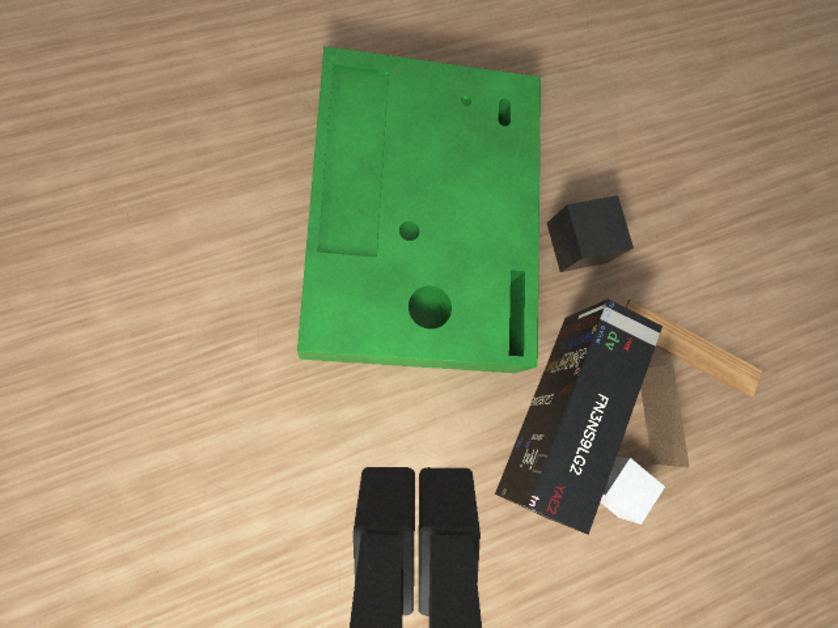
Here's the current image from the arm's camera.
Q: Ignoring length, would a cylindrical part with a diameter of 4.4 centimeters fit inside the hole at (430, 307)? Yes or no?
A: no
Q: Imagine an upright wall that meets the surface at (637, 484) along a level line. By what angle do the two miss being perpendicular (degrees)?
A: 0 degrees
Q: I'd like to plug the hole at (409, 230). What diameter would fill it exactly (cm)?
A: 1.4 centimeters
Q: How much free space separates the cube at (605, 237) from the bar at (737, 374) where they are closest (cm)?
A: 3.4 centimeters
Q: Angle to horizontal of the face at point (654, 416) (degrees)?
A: 90 degrees
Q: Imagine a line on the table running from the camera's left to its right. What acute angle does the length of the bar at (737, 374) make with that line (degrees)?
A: 27 degrees
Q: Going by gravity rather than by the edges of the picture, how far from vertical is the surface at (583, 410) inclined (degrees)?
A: 90 degrees
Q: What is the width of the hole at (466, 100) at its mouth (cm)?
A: 0.8 centimeters
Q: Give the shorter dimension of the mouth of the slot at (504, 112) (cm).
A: 0.9 centimeters
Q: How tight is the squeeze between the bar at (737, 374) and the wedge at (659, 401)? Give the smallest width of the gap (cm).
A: 1.2 centimeters
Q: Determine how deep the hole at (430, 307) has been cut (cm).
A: 2.8 centimeters
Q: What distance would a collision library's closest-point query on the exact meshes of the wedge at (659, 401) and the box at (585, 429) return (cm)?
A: 2.8 centimeters
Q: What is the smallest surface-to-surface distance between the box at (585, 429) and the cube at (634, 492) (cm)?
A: 2.2 centimeters
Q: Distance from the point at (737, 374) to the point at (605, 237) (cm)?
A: 16.1 centimeters
